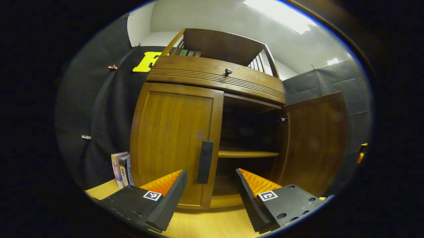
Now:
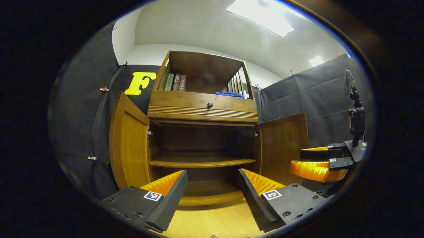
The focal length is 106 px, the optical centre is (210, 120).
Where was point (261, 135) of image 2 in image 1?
[290, 119]
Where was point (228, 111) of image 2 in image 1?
[251, 83]
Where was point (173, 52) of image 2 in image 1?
[188, 29]
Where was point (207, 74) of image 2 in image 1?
[224, 54]
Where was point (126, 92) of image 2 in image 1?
[134, 69]
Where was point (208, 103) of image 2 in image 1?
[226, 70]
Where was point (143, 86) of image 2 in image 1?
[153, 64]
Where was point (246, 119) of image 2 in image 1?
[272, 96]
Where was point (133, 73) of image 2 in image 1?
[145, 53]
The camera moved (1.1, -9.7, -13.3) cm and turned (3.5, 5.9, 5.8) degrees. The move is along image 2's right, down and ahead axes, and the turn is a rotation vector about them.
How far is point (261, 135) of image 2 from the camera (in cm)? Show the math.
Same point in image 1: (290, 119)
Lens distortion: too large to triangulate
Depth by eye ≈ 49.0 cm
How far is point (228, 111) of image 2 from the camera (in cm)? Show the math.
Same point in image 1: (251, 83)
Lens distortion: too large to triangulate
Depth by eye ≈ 51.6 cm
